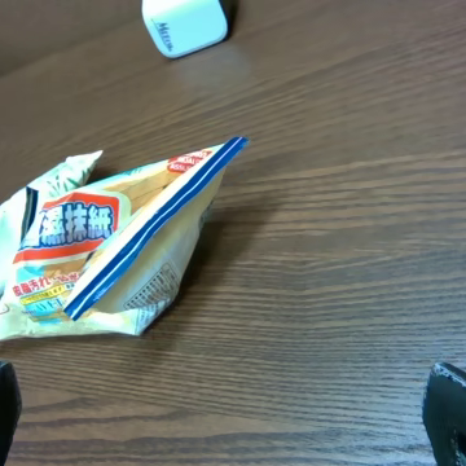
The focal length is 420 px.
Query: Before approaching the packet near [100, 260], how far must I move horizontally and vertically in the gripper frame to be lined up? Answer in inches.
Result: Left by 2.5 in / down by 1.4 in.
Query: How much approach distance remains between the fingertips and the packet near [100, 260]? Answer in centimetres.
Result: About 12.3 cm.
